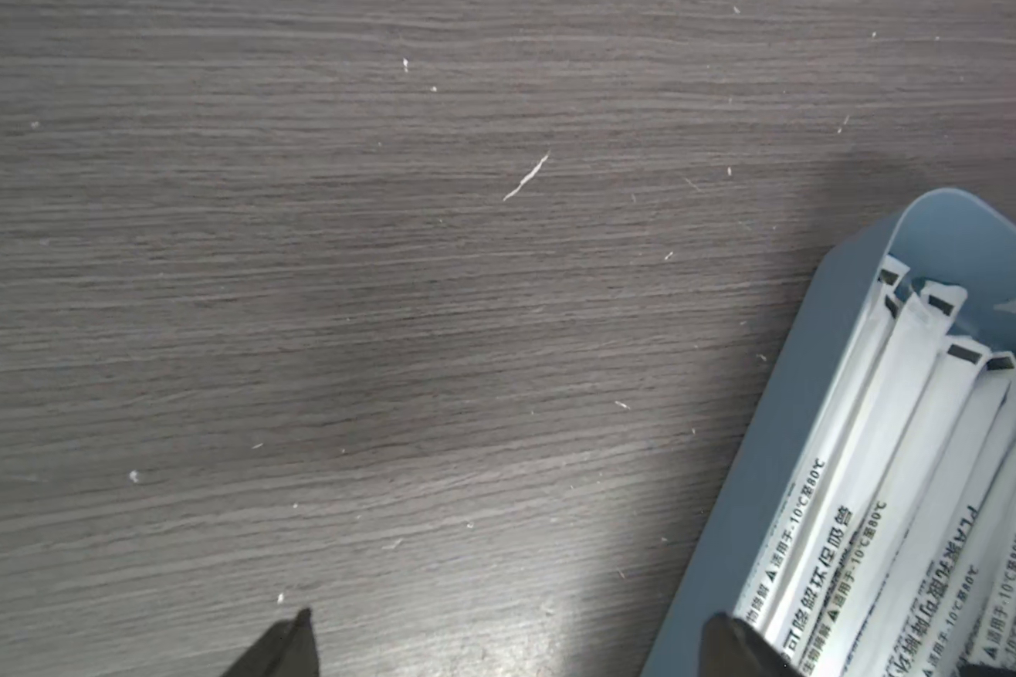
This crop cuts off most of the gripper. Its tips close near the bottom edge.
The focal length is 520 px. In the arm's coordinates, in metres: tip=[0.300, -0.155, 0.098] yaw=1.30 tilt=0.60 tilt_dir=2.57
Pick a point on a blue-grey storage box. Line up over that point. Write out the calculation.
Blue-grey storage box: pixel (950, 236)
Where the gripper would land: (447, 546)
Offset right in the image ≈ 0.180 m
Offset up in the image ≈ 0.102 m
Image right, in the arm's axes = (cos(yaw), sin(yaw)) = (cos(1.30), sin(1.30)) = (0.267, 0.964)
Image up, in the arm's axes = (-sin(yaw), cos(yaw)) = (-0.964, 0.267)
Move = offset right × image right + offset up × image up = 0.180 × (0.267, 0.964) + 0.102 × (-0.964, 0.267) = (-0.050, 0.201) m
New position = tip + move = (0.300, -0.155) + (-0.050, 0.201) = (0.250, 0.046) m
Length of the move = √((-0.050)² + 0.201²) = 0.207 m
Lined up already (within 0.02 m)? 0.207 ≥ 0.02, so no
